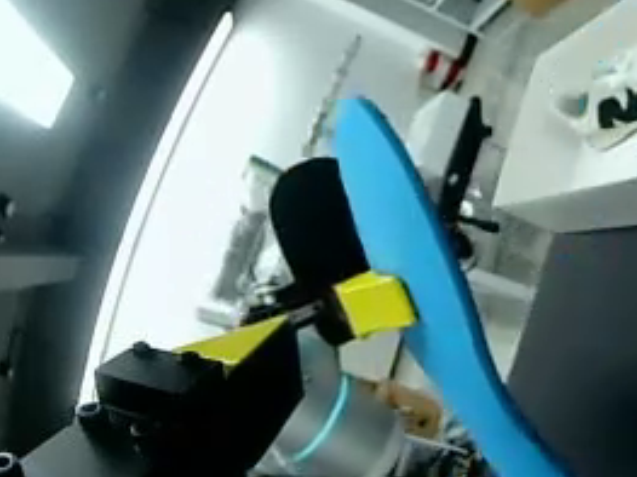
Q1. How far is the spot at 417,105 from me, looking through this camera, in m?
A1. 5.04

Q2. If you measured straight from the spot at 623,129 to the spot at 466,441 with a ruler, what would you get, in m?
A2. 1.91

Q3. From where the camera stands, is the spot at 408,398 or the spot at 466,441 closer?
A3. spot at 466,441

Q4. Quick one: depth of the spot at 623,129, in m?
A4. 0.68

Q5. I'd like the distance from the camera to the spot at 551,69. Answer in m.
A5. 0.80

Q6. Based on this photo, what's the distance between the spot at 226,197 and the spot at 408,398, in m?
A6. 2.78

Q7. Roughly how far is the spot at 551,69 from the spot at 417,105 in the actual scene, in m?
A7. 4.42

Q8. Estimate the camera's range to the spot at 178,61. Answer in m.
A8. 4.95

